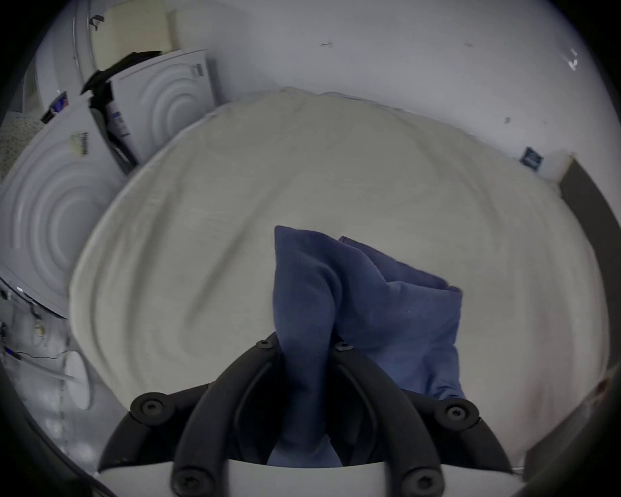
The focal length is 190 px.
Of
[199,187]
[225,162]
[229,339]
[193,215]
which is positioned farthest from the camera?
[225,162]

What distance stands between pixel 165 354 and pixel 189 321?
0.184 feet

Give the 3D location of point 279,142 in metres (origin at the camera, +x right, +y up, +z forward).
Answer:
(-0.069, 0.238, 0.390)

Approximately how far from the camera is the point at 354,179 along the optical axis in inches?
12.35

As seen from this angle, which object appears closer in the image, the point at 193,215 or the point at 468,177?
the point at 193,215

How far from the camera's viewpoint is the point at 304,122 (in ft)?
1.509

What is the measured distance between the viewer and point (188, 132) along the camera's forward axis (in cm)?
47.7

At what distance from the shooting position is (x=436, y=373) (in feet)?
0.455

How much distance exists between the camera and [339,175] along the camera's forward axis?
31.9 cm

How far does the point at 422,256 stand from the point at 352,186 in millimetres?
158

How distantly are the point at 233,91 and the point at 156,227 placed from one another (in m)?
1.051

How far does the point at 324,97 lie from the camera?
653 millimetres

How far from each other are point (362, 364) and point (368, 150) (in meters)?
0.415

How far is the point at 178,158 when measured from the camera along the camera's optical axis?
0.385 m

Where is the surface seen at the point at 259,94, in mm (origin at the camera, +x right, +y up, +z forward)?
(-241, 732, 704)

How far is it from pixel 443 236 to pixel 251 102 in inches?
32.60

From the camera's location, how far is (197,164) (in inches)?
14.12

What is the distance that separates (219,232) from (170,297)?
0.113 meters

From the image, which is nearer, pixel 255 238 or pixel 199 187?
pixel 255 238

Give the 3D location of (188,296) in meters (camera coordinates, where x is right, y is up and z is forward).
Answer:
(-0.153, -0.060, 0.205)

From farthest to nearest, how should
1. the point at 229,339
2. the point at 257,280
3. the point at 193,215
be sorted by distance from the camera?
the point at 193,215
the point at 257,280
the point at 229,339

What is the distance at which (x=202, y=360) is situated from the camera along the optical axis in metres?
0.168

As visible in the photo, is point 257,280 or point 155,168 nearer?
point 257,280
